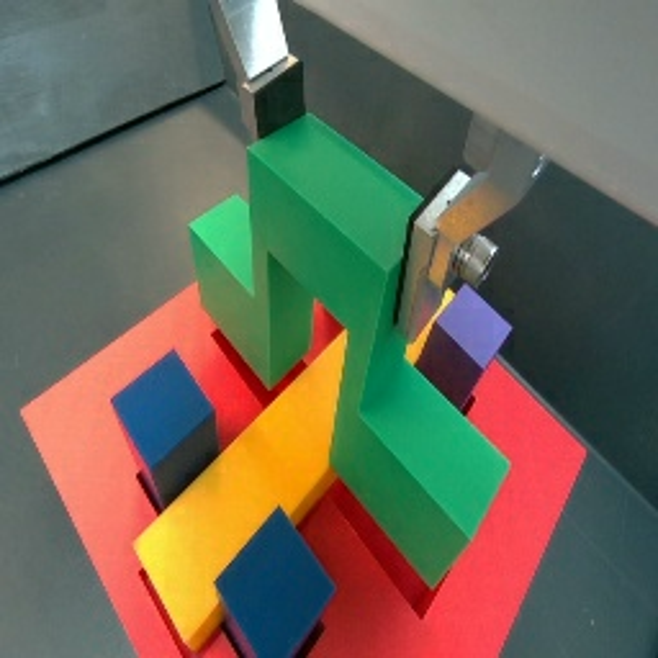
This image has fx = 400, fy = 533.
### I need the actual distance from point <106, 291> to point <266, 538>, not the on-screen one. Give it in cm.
approx. 24.1 cm

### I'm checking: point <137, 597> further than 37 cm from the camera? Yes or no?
no

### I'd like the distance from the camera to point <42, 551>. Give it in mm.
approx. 228 mm

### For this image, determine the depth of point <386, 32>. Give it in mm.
approx. 74 mm

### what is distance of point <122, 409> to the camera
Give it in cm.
approx. 15.8 cm

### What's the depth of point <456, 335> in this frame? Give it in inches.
approx. 7.8 in

